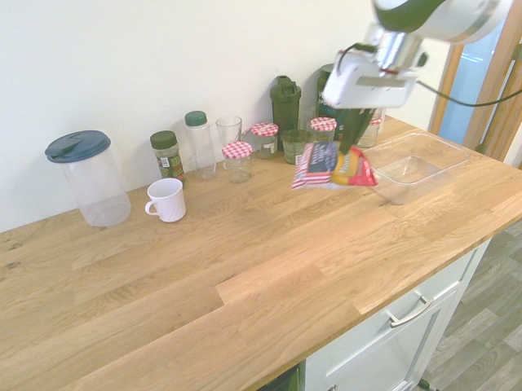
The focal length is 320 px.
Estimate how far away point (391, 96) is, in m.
0.579
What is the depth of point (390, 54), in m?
0.493
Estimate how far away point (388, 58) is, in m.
0.496
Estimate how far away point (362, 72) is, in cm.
49.8
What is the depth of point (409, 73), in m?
0.553
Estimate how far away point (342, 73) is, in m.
0.493
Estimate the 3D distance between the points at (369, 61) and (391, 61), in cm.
3.3
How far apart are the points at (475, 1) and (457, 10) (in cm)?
2.5
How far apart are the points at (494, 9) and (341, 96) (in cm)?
20.6
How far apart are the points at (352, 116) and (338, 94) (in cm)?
9.2
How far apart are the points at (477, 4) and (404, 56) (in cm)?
12.4
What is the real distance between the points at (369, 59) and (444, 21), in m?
0.137
